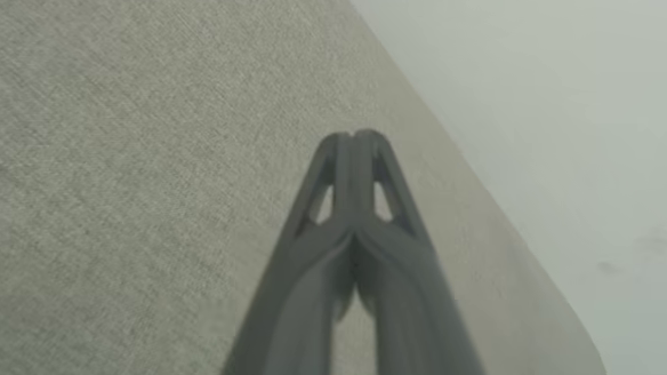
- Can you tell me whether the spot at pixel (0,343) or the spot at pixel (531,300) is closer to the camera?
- From the camera's viewpoint, the closer of the spot at pixel (0,343) and the spot at pixel (531,300) is the spot at pixel (0,343).
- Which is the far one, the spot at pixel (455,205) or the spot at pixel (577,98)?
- Of the spot at pixel (455,205) and the spot at pixel (577,98), the one with the larger depth is the spot at pixel (577,98).
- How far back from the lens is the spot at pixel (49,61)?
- The z-distance from the camera to the spot at pixel (49,61) is 19.7 cm.
